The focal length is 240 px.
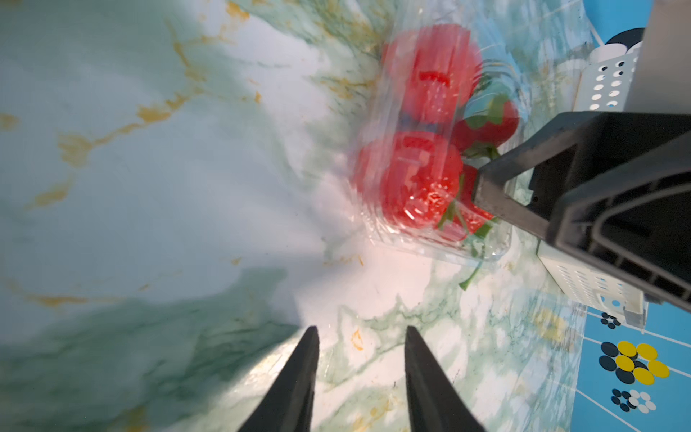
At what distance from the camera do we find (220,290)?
0.272 feet

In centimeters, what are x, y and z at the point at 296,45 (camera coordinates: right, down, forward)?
(-2.3, -5.6, 9.1)

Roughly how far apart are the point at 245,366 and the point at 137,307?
0.135ft

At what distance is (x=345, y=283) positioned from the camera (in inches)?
4.55

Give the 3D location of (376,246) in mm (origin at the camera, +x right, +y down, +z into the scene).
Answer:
(10, 21, 126)

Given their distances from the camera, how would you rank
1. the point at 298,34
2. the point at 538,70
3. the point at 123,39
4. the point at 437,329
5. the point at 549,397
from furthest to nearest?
the point at 549,397 > the point at 538,70 > the point at 437,329 > the point at 298,34 > the point at 123,39

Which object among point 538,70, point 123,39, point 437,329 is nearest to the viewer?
point 123,39

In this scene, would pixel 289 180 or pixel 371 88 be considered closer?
pixel 289 180

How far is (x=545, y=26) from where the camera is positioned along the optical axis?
240 mm

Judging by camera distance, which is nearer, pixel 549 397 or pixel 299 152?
pixel 299 152

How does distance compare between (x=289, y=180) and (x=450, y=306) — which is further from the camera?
(x=450, y=306)

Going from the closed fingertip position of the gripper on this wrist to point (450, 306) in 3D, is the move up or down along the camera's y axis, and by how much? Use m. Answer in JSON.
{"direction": "down", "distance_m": 0.019}

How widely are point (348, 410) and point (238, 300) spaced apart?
0.09 meters

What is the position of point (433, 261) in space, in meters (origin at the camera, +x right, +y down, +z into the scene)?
(0.050, 0.035, 0.158)

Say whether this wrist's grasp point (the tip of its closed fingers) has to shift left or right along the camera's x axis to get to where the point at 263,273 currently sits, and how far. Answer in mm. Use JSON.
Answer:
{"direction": "left", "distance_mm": 35}

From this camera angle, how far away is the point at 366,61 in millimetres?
112

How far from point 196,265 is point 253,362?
4.2 cm

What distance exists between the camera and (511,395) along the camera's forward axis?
0.27 meters

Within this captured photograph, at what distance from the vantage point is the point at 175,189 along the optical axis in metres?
0.07

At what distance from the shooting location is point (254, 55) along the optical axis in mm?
83

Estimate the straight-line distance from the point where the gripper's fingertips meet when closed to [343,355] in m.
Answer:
0.03

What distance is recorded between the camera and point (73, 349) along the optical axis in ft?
0.21

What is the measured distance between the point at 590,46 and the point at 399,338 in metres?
0.48

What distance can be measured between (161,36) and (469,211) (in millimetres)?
126

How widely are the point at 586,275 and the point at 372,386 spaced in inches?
10.53

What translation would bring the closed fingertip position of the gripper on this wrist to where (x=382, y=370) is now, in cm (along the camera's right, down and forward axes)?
(1.5, 3.8, 4.2)

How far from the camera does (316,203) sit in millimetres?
103
